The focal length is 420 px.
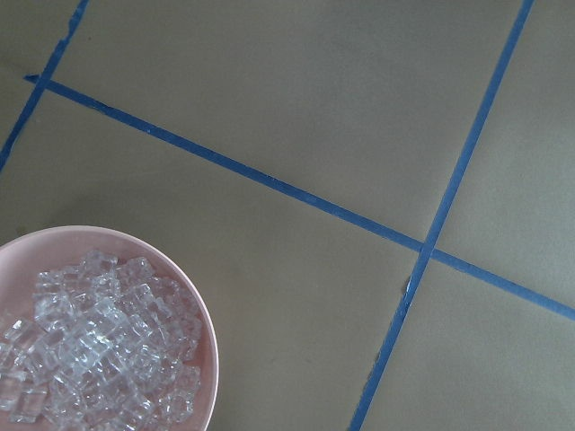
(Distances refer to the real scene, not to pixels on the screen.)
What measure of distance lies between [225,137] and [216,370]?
0.21 metres

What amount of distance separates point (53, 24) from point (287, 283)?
1.117 feet

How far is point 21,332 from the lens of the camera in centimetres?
34.0

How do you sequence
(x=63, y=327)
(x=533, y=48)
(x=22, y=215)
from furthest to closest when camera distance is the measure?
(x=533, y=48)
(x=22, y=215)
(x=63, y=327)

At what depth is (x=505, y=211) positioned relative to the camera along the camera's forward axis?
403 mm

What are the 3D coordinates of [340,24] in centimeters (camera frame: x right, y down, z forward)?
(5.1, -18.9, 41.5)

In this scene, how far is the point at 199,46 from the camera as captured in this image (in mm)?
408

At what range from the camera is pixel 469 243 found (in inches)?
15.69

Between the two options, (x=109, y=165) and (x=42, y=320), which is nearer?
(x=42, y=320)

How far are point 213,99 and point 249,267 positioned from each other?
166mm

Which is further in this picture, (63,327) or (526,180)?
(526,180)

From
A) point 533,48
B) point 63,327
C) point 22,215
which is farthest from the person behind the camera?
point 533,48

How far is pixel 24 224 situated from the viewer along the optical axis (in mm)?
387

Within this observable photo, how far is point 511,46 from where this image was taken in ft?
1.37

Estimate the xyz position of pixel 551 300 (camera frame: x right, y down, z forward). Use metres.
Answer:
(0.251, 0.083, 0.396)

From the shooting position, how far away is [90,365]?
333 mm

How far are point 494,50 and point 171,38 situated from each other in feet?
1.06

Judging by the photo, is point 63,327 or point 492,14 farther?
point 492,14

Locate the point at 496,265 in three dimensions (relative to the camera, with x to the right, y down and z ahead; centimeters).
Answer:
(19.9, 4.9, 39.8)

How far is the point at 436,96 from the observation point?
411 mm

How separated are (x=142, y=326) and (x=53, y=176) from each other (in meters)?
0.17

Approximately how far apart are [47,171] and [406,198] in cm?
34.3

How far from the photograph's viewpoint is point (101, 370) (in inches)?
13.13
